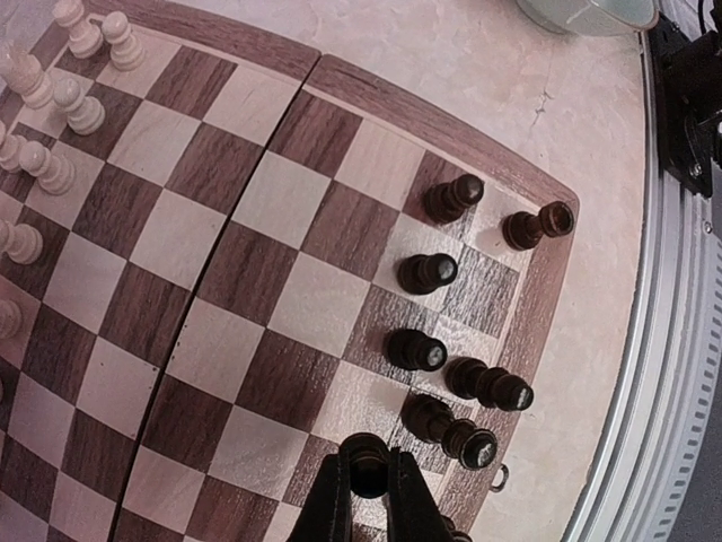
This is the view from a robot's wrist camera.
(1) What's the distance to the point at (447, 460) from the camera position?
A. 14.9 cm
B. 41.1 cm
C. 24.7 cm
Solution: A
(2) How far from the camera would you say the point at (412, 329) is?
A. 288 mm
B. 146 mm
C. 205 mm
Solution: B
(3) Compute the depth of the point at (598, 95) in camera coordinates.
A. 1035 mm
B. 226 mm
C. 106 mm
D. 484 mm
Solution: B
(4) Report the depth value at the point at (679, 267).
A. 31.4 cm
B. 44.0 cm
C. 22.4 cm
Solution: C
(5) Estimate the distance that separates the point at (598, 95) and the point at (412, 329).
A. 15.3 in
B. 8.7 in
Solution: B
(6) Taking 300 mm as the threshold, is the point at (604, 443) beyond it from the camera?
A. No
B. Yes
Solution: A
